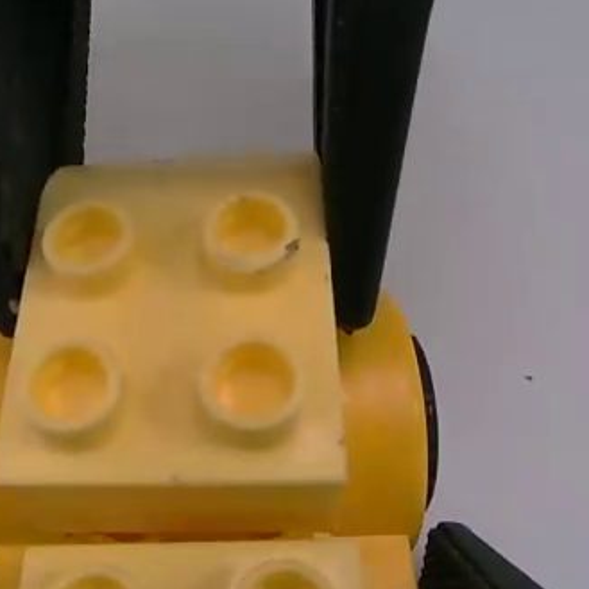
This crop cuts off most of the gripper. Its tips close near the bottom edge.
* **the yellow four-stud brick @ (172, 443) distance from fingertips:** 3.5 cm.
